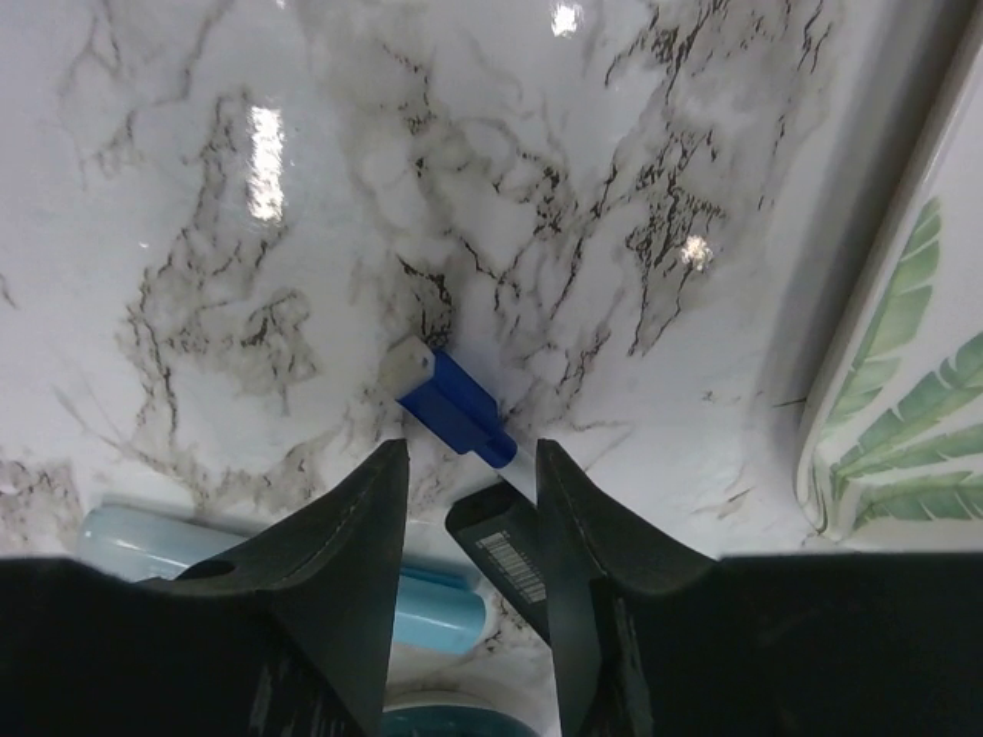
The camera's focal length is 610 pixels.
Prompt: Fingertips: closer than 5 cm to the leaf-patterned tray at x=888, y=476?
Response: no

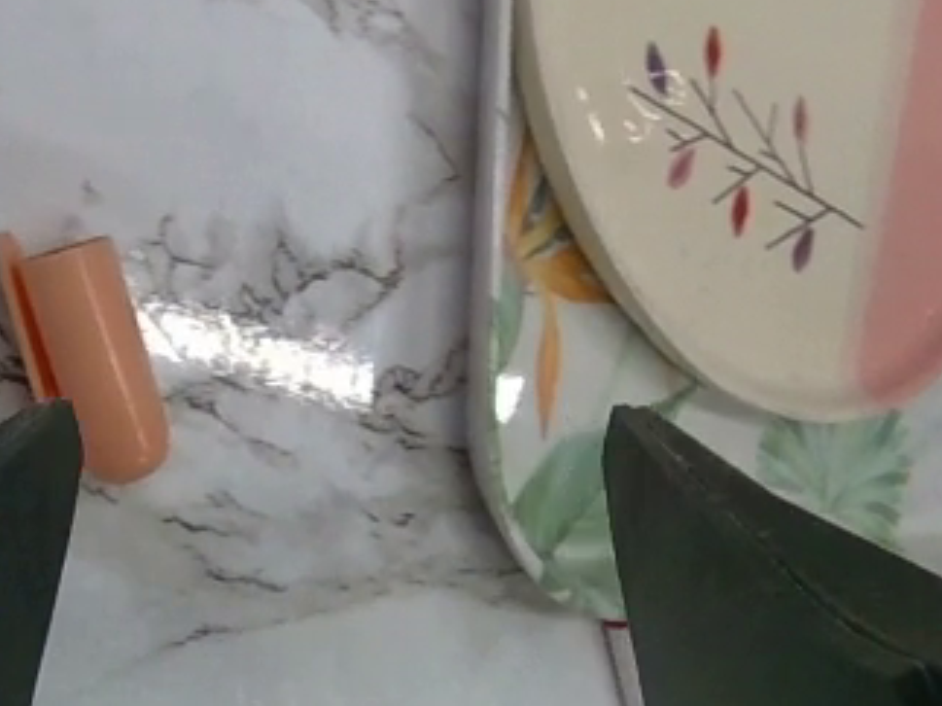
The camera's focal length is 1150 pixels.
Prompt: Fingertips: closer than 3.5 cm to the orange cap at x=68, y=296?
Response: no

